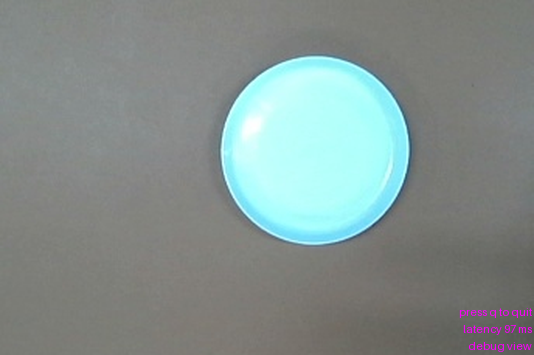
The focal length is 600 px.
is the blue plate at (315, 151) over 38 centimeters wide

No.

